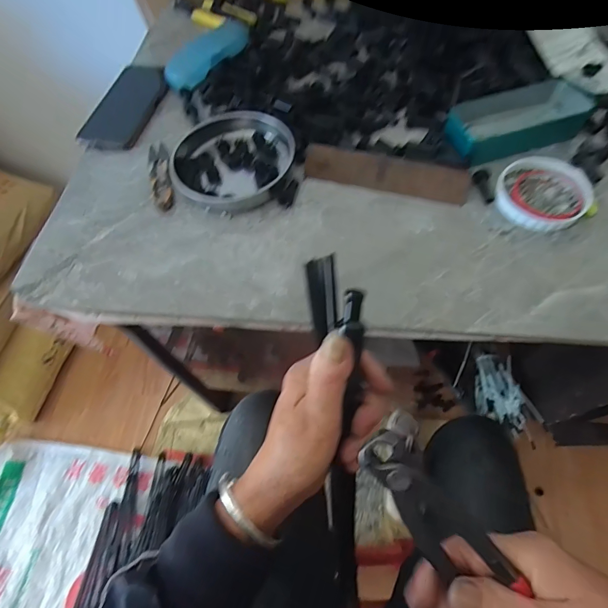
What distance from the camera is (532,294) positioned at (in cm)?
36.2

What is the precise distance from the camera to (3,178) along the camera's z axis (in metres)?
1.099

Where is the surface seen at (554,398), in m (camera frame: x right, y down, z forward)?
(0.608, 0.229, 0.926)

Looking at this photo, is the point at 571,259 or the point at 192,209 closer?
the point at 571,259

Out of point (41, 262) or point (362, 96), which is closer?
point (41, 262)

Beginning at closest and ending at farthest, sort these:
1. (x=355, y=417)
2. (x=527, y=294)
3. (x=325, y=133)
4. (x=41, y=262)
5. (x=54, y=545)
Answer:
(x=355, y=417), (x=527, y=294), (x=41, y=262), (x=325, y=133), (x=54, y=545)

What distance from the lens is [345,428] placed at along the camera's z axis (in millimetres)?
263

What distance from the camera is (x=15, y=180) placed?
43.88 inches

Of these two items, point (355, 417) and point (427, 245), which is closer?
point (355, 417)

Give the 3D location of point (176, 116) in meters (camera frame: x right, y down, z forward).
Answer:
(-0.176, -0.260, 0.528)

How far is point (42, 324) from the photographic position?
45.6 cm

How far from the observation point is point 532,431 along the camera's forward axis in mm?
1032

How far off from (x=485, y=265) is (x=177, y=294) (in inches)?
12.24

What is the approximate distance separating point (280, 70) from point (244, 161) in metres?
0.175

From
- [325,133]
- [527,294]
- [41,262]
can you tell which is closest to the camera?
[527,294]

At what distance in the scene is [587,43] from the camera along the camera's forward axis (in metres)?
0.542

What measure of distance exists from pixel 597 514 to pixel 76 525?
1.358 m

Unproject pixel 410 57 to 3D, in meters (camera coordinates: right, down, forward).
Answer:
(0.154, -0.358, 0.553)

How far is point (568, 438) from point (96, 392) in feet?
4.449

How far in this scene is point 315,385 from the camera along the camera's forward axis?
0.246 m

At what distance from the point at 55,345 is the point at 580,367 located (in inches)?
55.65

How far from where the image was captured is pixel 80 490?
1.060 m

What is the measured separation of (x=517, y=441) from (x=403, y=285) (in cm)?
90.2
